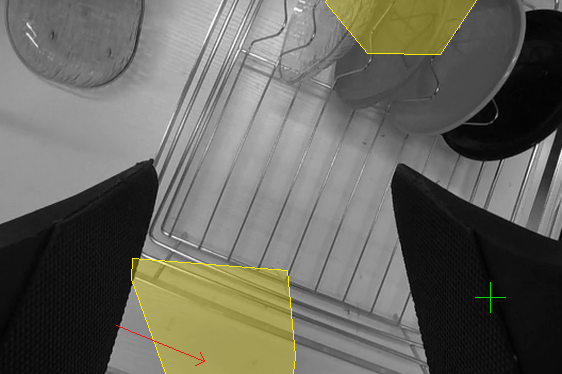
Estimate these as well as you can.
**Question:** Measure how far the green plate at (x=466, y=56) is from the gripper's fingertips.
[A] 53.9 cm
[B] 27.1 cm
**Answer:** B

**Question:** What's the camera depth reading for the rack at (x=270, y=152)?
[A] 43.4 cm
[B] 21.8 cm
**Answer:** A

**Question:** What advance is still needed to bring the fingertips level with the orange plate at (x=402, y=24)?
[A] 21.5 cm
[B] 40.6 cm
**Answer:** A

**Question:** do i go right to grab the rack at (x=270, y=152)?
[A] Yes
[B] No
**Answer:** B

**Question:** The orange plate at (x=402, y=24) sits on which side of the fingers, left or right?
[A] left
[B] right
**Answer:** B

